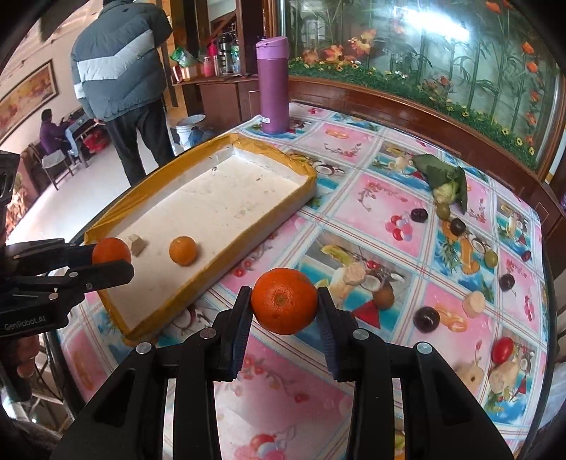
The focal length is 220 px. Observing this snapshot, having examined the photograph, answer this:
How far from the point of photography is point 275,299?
0.10 m

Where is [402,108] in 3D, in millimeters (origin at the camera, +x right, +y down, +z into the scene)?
(637, -672, 869)

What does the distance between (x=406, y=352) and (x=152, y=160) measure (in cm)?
256.8

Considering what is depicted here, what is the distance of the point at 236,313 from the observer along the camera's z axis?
0.09 metres

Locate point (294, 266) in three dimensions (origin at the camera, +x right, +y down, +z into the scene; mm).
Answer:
(14, 32, 231)

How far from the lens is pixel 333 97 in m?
1.07

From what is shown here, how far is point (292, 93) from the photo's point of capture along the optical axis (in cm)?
118.2

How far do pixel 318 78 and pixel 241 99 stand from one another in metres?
0.54

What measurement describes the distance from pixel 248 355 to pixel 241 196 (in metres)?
0.21

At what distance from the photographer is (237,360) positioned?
0.07 m

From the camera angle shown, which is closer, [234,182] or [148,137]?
[234,182]

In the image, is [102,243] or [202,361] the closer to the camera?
[202,361]

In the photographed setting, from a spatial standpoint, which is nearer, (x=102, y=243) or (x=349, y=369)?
(x=349, y=369)

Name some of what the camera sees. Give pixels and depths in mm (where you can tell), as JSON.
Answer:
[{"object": "red tomato", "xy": [502, 349]}, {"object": "flowered tablecloth", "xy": [371, 197], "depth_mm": 299}, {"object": "leafy cauliflower", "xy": [448, 187], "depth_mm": 268}, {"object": "grey jacket", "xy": [117, 59]}]

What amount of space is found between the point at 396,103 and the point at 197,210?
1140mm

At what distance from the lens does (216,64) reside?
1256 millimetres

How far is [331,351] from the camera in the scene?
0.07 meters

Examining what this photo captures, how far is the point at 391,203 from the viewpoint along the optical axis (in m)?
0.29
